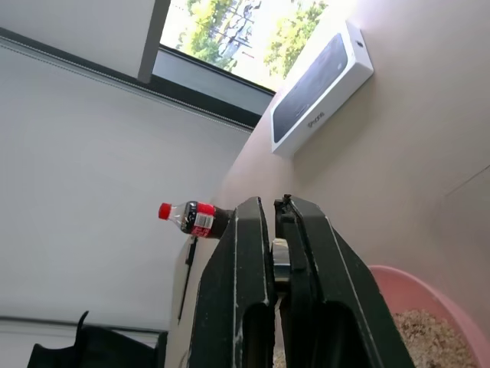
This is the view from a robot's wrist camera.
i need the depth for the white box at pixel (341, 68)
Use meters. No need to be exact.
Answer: Around 0.35 m.
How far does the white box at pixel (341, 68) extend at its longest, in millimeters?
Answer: Around 177 mm long.
